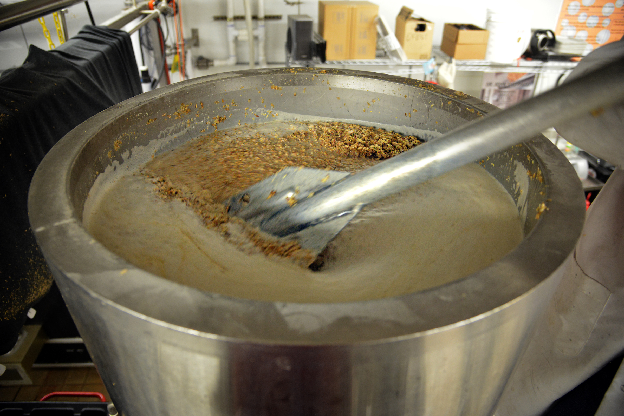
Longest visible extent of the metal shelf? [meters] Estimated 1.84 m.
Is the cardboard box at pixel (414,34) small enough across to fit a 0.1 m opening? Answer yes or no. No
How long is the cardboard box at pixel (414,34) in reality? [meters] I'd say 0.34 m.
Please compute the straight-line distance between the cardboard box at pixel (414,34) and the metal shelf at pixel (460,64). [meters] Roughly 0.38 m.
